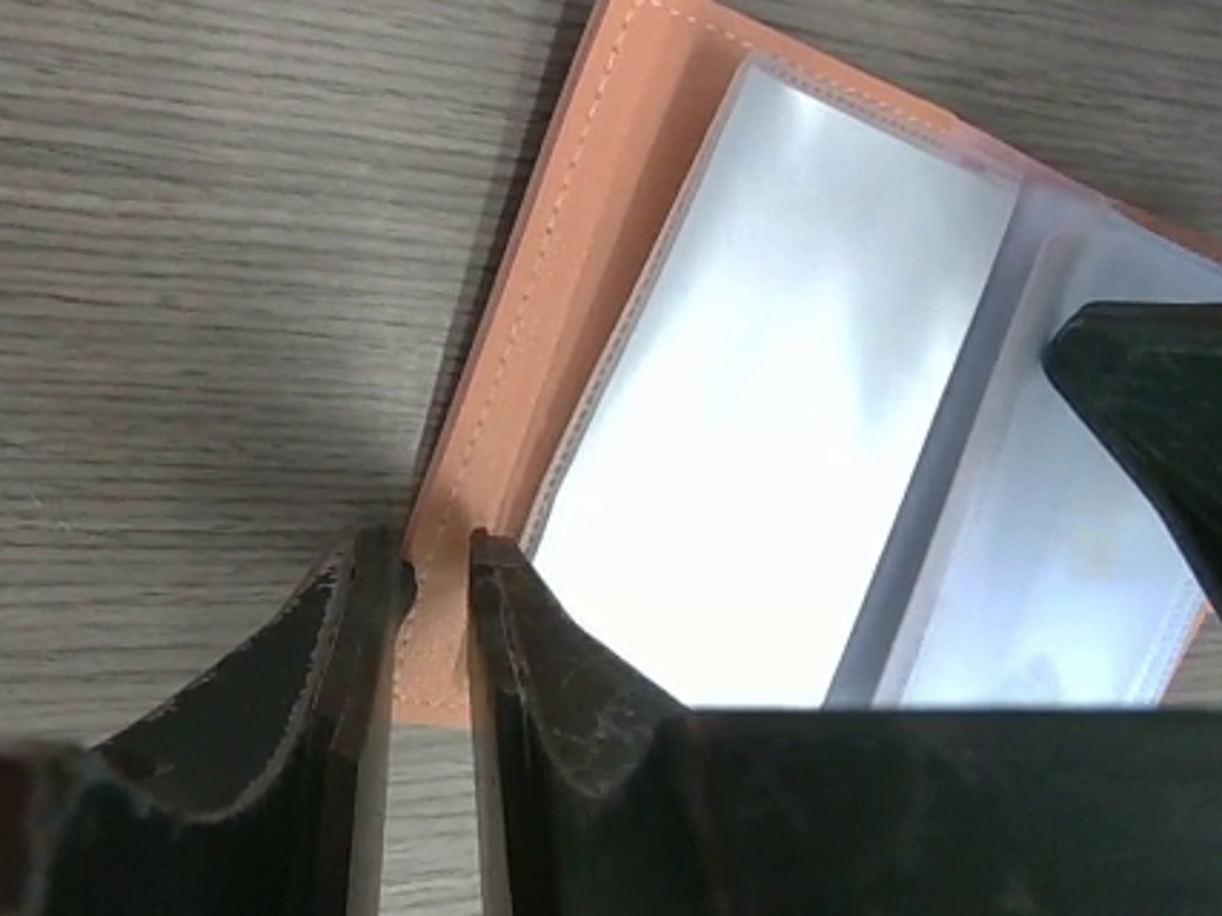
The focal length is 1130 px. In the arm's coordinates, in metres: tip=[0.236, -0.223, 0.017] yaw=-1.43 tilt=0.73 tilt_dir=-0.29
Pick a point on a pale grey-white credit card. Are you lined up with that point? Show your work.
Pale grey-white credit card: at (765, 390)
Spot straight below the gripper: (417, 552)
Gap right in the image ≈ 0.050 m
Gap up in the image ≈ 0.020 m
Image right, in the arm's axes = (cos(yaw), sin(yaw)) = (cos(-1.43), sin(-1.43)) = (0.140, -0.990)
Image up, in the arm's axes = (-sin(yaw), cos(yaw)) = (0.990, 0.140)
Move = gap right · image right + gap up · image up = 0.050 · (0.140, -0.990) + 0.020 · (0.990, 0.140) = (0.027, -0.047) m
Target = tip + move = (0.236, -0.223) + (0.027, -0.047) = (0.263, -0.270) m
Distance to move = √(0.027² + (-0.047)²) = 0.054 m
Lined up (within 0.02 m)? 0.054 ≥ 0.02, so no
